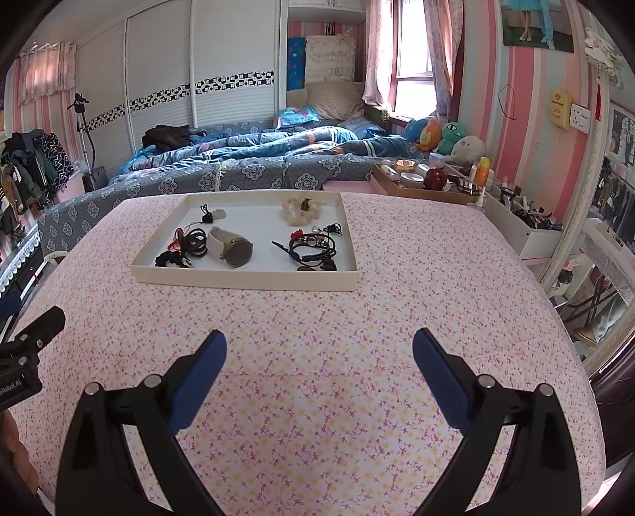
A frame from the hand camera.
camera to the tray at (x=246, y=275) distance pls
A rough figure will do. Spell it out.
Twenty-nine centimetres.
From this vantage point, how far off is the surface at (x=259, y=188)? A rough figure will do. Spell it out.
Eighty-four centimetres.
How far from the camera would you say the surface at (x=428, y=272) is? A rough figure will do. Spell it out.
Thirty-five centimetres.
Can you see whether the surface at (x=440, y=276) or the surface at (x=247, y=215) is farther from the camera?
The surface at (x=247, y=215).
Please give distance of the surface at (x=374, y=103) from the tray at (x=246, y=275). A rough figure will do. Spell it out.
Two hundred twenty-five centimetres.
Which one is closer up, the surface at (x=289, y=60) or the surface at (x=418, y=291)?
The surface at (x=418, y=291).
